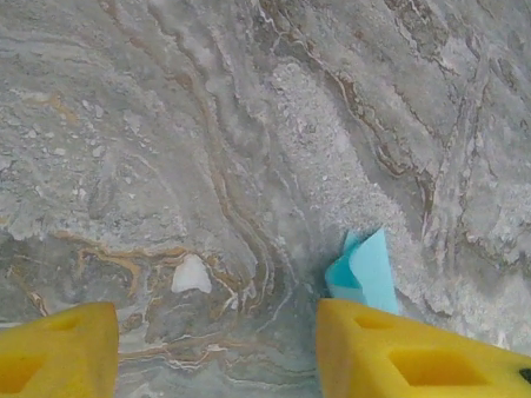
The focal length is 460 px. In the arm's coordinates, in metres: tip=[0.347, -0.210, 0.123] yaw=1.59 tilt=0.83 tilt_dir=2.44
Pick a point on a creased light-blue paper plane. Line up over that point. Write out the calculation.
Creased light-blue paper plane: pixel (360, 276)
Spot straight below the gripper: (54, 275)
Gap right in the picture ≈ 0.175 m
Gap up in the picture ≈ -0.011 m
Picture right, in the arm's axes = (cos(yaw), sin(yaw)) = (cos(1.59), sin(1.59)) = (-0.019, 1.000)
Picture up, in the arm's axes = (-sin(yaw), cos(yaw)) = (-1.000, -0.019)
Move = gap right × picture right + gap up × picture up = 0.175 × (-0.019, 1.000) + (-0.011) × (-1.000, -0.019) = (0.008, 0.175) m
Goal = tip + move = (0.347, -0.210) + (0.008, 0.175) = (0.355, -0.035) m
Distance to move = √(0.008² + 0.175²) = 0.175 m
Lined up already (within 0.02 m)? 0.175 ≥ 0.02, so no
